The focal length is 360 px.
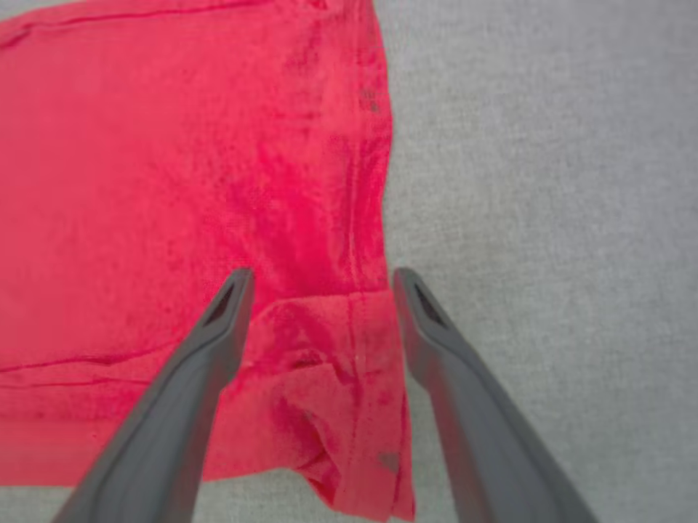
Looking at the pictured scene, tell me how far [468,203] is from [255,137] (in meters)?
0.10

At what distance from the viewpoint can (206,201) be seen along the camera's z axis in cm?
15.7

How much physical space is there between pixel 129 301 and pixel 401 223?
0.13m

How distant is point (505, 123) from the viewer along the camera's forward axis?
0.17 metres

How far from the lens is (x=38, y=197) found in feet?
0.53

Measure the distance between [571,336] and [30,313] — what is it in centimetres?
24.0

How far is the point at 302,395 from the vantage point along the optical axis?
0.436ft

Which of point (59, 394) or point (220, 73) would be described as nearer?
point (59, 394)

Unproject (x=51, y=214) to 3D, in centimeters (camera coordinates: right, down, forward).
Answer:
(-14.6, -2.3, 15.9)

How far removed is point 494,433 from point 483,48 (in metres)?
0.18

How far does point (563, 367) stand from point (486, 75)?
13.4cm

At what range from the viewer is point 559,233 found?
0.16 m

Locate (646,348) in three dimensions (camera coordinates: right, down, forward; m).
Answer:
(0.119, 0.035, 0.149)

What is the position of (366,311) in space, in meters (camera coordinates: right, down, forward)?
(0.007, 0.020, 0.146)

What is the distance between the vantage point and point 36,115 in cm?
17.0

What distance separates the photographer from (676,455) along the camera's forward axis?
142mm

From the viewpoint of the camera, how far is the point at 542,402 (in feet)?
0.48

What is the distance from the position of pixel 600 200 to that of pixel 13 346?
27.4 cm

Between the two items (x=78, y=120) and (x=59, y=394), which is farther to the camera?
(x=78, y=120)

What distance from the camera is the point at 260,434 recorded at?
0.451 ft
